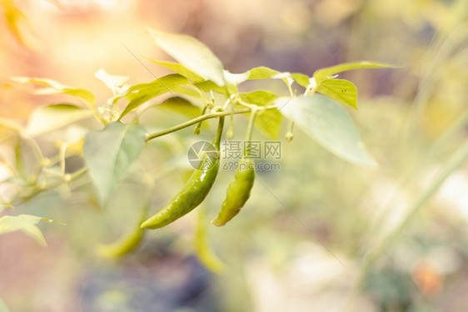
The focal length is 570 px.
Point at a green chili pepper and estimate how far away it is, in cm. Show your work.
Pixel: (238, 183)
Endpoints: (224, 224), (256, 109)
Apparent size = sqrt((256 - 224)**2 + (224 - 109)**2) = 119 px
True size ~ 6.6 cm
Depth = focal length * true size / apparent size = 570 * 6.6 / 119 = 31.6 cm
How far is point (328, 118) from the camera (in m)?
0.275
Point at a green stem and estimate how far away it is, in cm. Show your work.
Pixel: (196, 121)
Endpoints: (146, 136), (273, 106)
Apparent size = sqrt((273 - 146)**2 + (136 - 106)**2) = 130 px
True size ~ 7.2 cm
Depth = focal length * true size / apparent size = 570 * 7.2 / 130 = 31.6 cm
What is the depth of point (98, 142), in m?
0.296
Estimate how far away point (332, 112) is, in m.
0.278
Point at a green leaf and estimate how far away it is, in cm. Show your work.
Pixel: (327, 126)
Endpoints: (280, 98), (375, 163)
Apparent size = sqrt((375 - 280)**2 + (163 - 98)**2) = 115 px
True size ~ 5.5 cm
Depth = focal length * true size / apparent size = 570 * 5.5 / 115 = 27.3 cm
